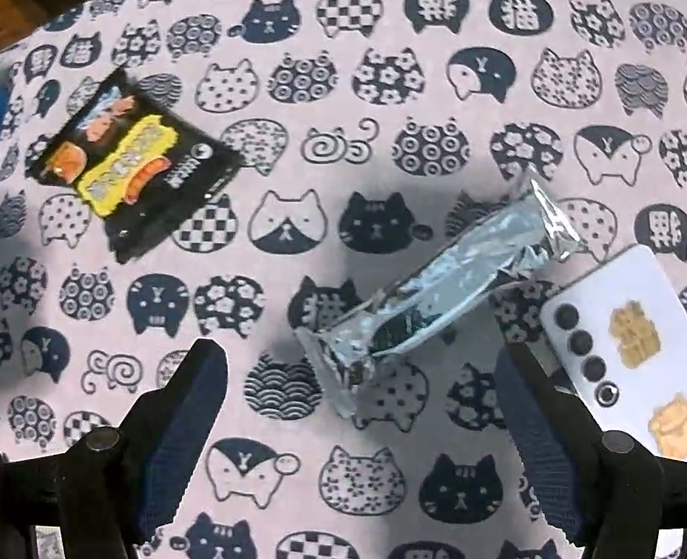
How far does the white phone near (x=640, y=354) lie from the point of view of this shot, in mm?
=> 188 millimetres
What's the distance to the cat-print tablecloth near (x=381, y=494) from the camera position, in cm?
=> 20.3 centimetres
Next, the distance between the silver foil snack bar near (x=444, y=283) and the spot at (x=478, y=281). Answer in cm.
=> 1.6 centimetres
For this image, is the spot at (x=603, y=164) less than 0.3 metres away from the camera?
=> yes
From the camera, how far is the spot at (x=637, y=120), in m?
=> 0.210 metres
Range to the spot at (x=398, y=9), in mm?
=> 234 millimetres
